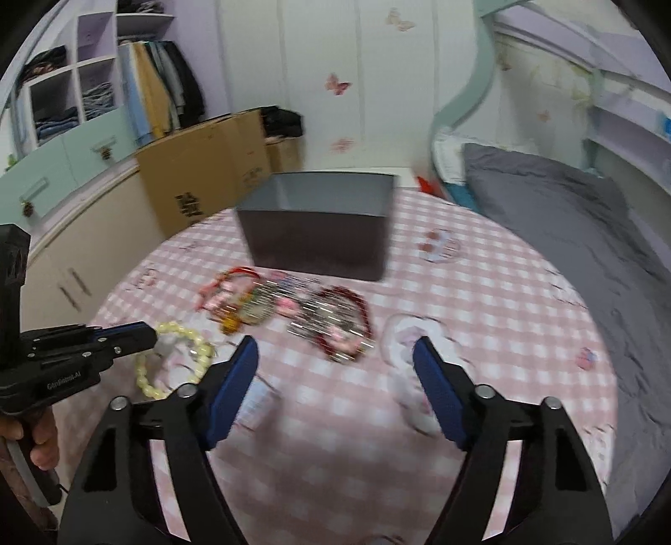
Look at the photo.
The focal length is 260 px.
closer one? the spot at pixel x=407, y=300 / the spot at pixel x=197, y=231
spot at pixel x=407, y=300
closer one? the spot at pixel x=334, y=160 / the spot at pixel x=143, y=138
spot at pixel x=143, y=138
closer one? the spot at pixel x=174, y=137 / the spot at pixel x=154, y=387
spot at pixel x=154, y=387
